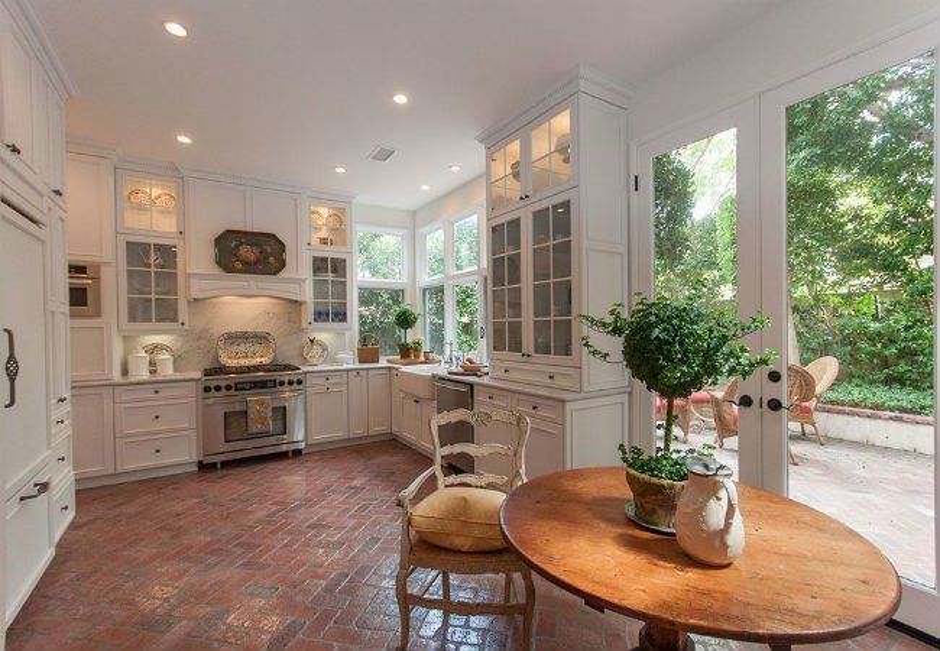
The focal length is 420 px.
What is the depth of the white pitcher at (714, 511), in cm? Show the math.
Opposite edges: (710, 456), (710, 566)
True size ≈ 26.7 cm
Size in pixels = 566 - 456 = 110 px
Distance from the camera = focal length * true size / size in pixels = 420 * 26.7 / 110 = 101.9 cm
